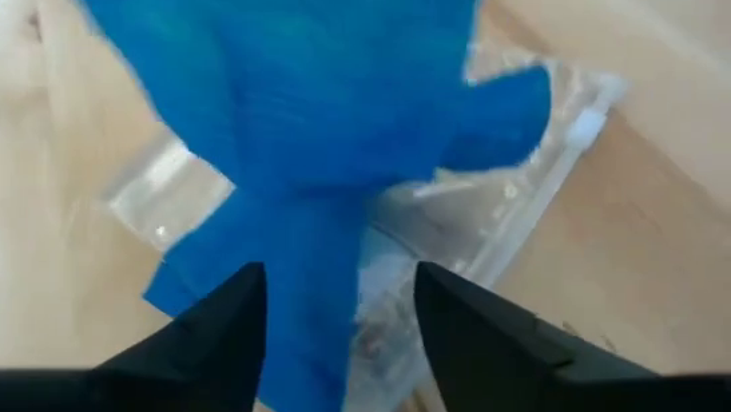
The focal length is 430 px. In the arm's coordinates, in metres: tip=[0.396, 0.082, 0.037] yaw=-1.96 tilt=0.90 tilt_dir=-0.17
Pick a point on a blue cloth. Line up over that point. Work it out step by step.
Blue cloth: at (308, 305)
Going straight down, the gripper lands at: (369, 324)
Offset right in the picture ≈ -0.021 m
Offset up in the picture ≈ 0.007 m
Picture right, in the arm's axes = (cos(yaw), sin(yaw)) = (cos(-1.96), sin(-1.96)) = (-0.379, -0.925)
Picture up, in the arm's axes = (-sin(yaw), cos(yaw)) = (0.925, -0.379)
Move = offset right × picture right + offset up × picture up = -0.021 × (-0.379, -0.925) + 0.007 × (0.925, -0.379) = (0.014, 0.017) m
Target = tip + move = (0.396, 0.082) + (0.014, 0.017) = (0.410, 0.099) m
Distance to move = √(0.014² + 0.017²) = 0.022 m
Lined up before the move (within 0.02 m)? 0.022 ≥ 0.02, so no
